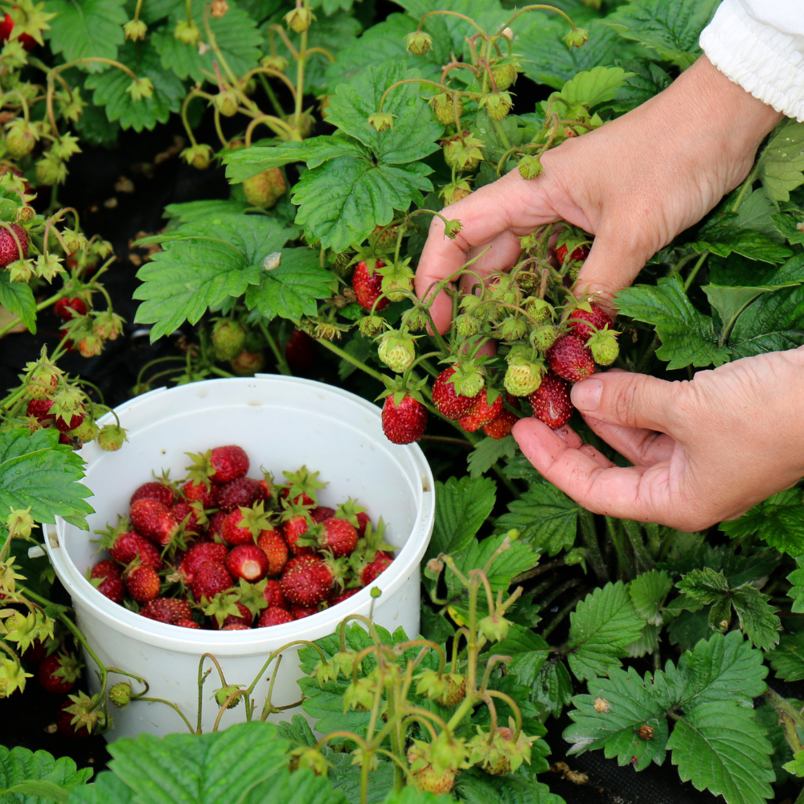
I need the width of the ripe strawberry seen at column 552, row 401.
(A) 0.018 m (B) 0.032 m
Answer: A
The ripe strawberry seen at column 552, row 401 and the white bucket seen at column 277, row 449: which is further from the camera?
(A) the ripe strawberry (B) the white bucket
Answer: B
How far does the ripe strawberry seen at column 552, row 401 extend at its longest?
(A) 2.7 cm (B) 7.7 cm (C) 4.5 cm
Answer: A
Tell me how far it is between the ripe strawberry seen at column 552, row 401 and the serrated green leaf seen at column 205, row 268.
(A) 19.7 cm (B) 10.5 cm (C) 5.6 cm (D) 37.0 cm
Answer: A
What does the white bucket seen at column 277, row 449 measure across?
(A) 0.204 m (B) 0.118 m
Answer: A
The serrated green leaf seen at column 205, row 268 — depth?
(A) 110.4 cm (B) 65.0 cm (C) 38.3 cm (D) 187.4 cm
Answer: B
